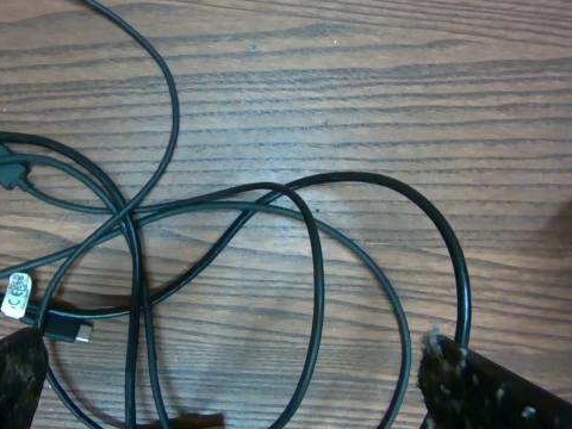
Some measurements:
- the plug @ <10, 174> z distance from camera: 19.3 cm.
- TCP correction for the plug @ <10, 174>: 11.3 cm to the left, 0.6 cm up.
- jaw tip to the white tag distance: 14.1 cm.
